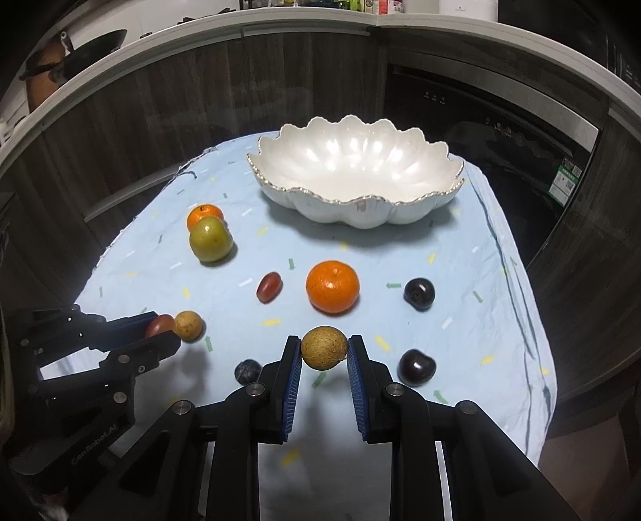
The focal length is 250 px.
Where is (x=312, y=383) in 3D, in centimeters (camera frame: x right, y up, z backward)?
(-0.6, -7.9, -17.3)

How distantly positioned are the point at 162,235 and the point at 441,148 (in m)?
0.42

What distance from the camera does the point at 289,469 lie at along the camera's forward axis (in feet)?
0.42

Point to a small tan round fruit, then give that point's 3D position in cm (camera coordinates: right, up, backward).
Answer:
(325, 347), at (0.2, -3.2, -11.0)

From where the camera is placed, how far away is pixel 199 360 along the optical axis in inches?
7.19

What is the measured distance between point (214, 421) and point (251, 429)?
0.01 meters

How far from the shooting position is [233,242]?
273 mm

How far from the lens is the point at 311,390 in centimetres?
16.9

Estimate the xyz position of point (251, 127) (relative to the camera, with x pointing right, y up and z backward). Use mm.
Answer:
(-190, 409, -565)

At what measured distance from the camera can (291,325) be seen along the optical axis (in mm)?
205

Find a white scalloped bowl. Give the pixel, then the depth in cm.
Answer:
(357, 168), 36.6 cm

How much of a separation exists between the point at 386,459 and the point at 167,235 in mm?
346

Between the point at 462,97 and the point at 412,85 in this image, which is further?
the point at 412,85

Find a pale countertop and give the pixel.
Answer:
(120,56)

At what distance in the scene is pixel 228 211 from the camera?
311 mm

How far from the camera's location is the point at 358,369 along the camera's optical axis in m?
0.09

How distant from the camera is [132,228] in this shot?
292 mm

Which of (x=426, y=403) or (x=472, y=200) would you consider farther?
(x=472, y=200)

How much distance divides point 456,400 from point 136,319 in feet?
0.79

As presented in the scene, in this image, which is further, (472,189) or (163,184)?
(163,184)
